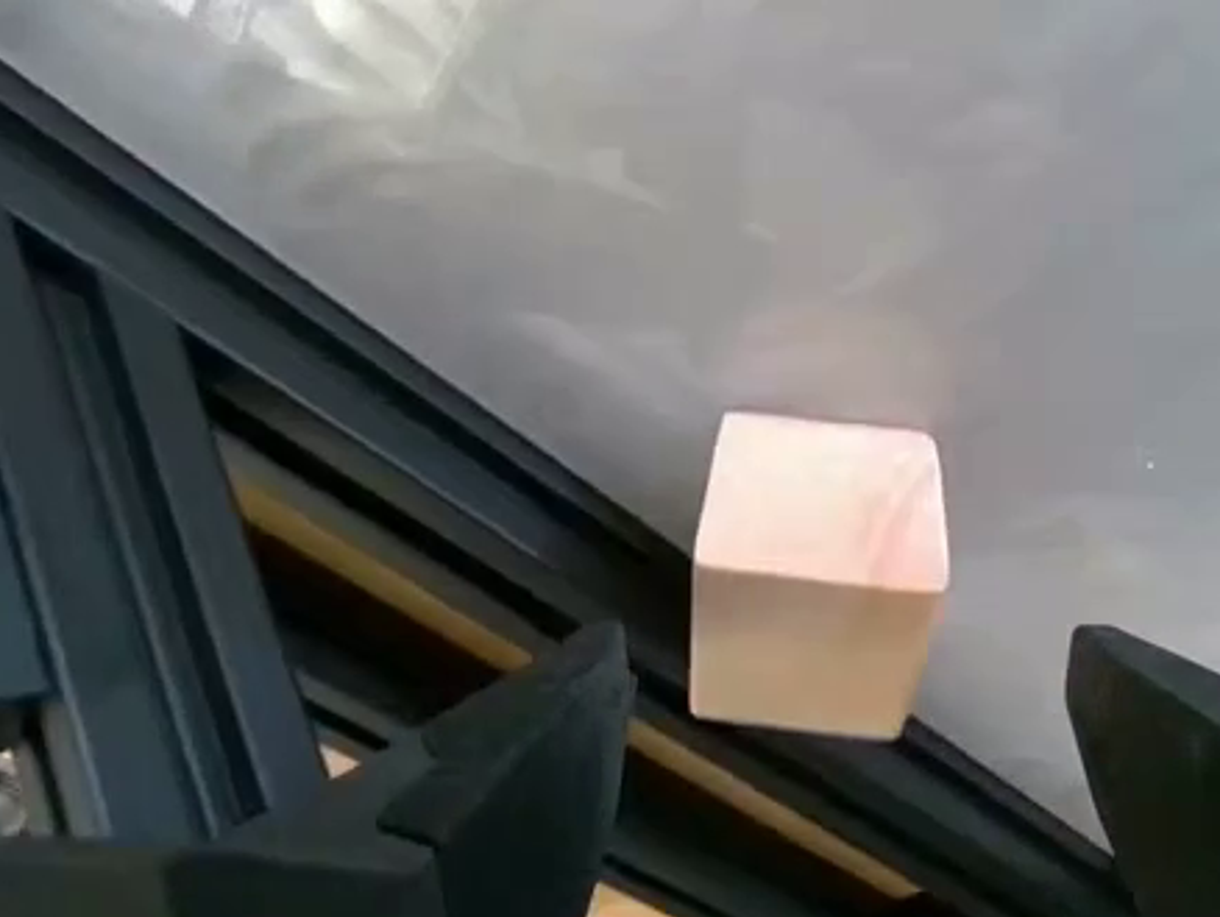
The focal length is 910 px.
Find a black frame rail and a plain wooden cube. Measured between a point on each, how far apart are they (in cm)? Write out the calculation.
Black frame rail: pixel (402, 530), depth ≈ 13.0 cm
Plain wooden cube: pixel (817, 569), depth ≈ 10.5 cm
Offset in the image plane ≈ 5.8 cm
Depth offset = 13.0 − 10.5 = 2.5 cm
Distance = √(offset in the image plane² + depth offset²) = √(5.8² + 2.5²) = 6.3 cm
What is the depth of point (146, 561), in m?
0.095
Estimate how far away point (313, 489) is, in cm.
12.3
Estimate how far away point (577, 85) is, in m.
0.101
